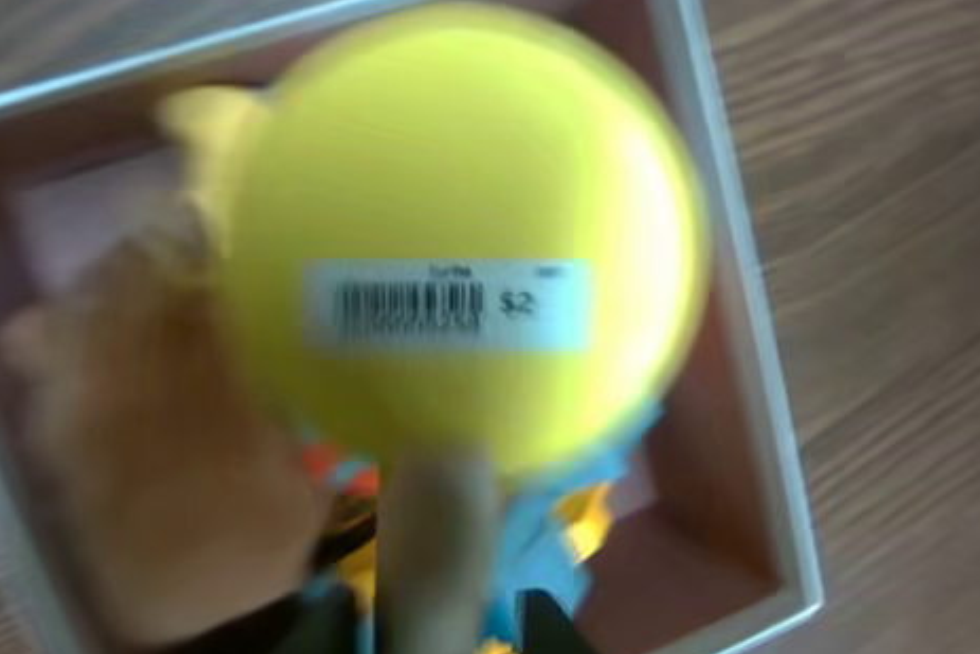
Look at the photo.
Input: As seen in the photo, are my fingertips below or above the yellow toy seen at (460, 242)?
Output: below
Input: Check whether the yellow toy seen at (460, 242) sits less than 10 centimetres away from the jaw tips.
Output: yes
